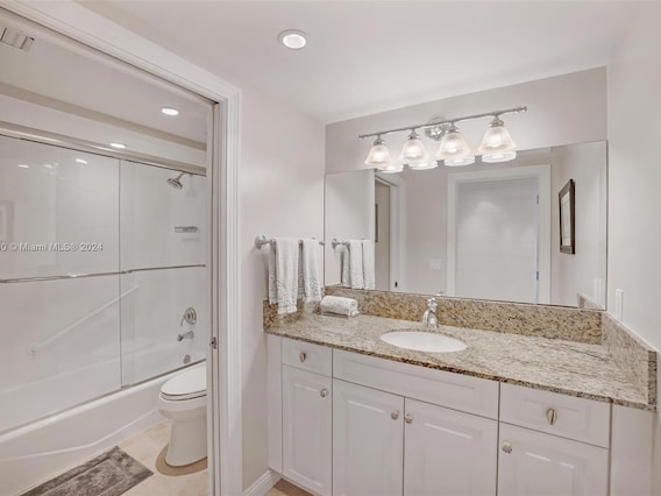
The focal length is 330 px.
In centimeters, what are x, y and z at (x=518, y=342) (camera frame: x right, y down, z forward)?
(91, 46, 159)

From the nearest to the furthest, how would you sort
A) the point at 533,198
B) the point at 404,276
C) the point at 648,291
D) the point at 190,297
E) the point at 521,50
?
the point at 648,291, the point at 521,50, the point at 533,198, the point at 404,276, the point at 190,297

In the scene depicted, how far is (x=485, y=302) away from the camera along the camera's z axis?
182 centimetres

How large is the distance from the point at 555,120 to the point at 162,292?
123 inches

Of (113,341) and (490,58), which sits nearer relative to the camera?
(490,58)

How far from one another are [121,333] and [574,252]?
10.4 ft

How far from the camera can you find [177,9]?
1169 mm

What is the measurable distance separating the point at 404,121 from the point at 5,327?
2.86 meters

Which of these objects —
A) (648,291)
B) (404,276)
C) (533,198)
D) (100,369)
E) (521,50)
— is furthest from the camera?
(100,369)

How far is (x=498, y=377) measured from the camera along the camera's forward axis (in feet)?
3.96

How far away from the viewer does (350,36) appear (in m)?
1.32

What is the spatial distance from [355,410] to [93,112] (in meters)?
2.49

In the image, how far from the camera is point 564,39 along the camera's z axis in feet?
4.43

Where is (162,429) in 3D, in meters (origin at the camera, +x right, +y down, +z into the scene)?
(-1.25, 1.35, 2.41)

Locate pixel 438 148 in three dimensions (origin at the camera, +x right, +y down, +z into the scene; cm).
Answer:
(64, -59, 194)

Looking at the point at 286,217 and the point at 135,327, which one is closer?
the point at 286,217

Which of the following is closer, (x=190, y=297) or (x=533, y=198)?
(x=533, y=198)

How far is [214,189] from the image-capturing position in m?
1.63

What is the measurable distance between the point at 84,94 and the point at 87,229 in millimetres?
1006

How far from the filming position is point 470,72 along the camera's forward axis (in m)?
1.61

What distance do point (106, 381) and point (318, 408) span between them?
73.8 inches

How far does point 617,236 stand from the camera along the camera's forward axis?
140 centimetres

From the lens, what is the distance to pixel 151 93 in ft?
6.17
